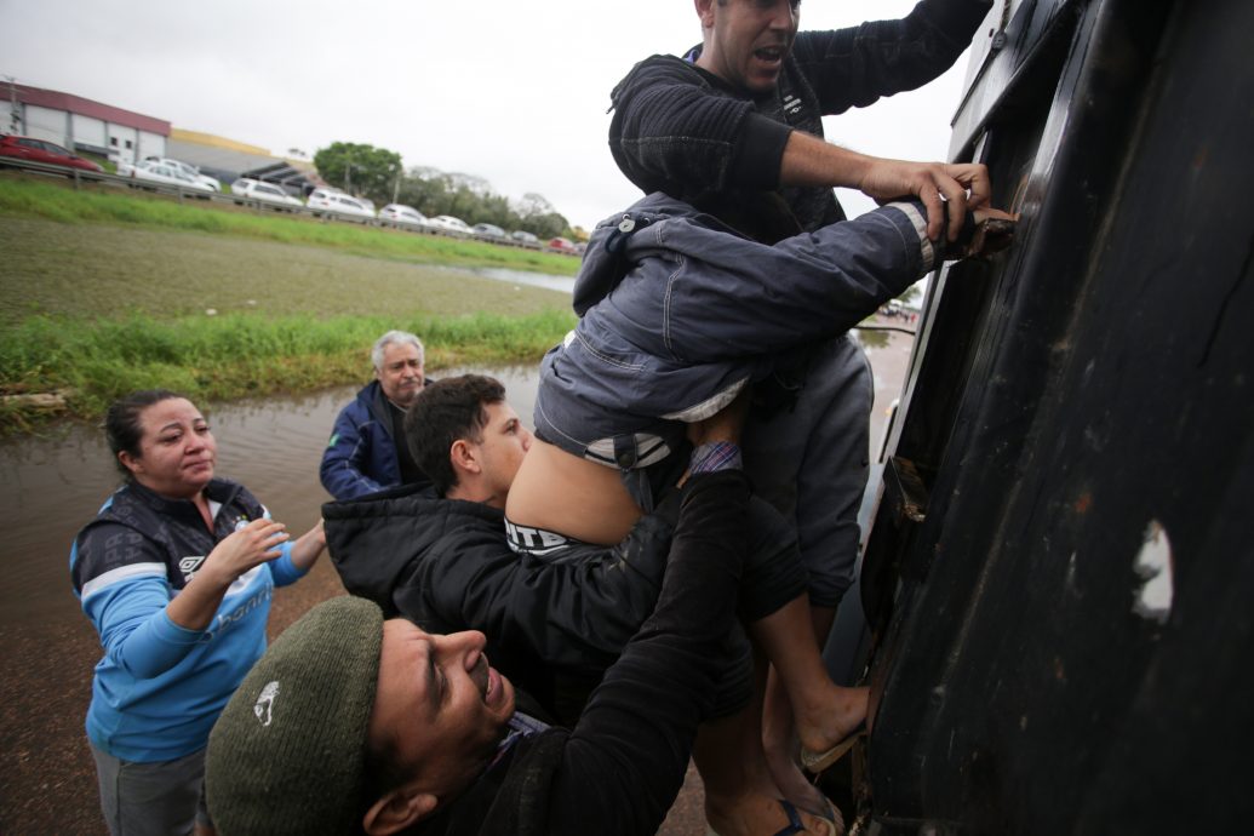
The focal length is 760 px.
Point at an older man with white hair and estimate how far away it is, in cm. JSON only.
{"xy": [378, 425], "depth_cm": 267.8}
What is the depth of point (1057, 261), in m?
0.788
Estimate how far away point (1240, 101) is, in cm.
64.2
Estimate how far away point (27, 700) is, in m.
2.326
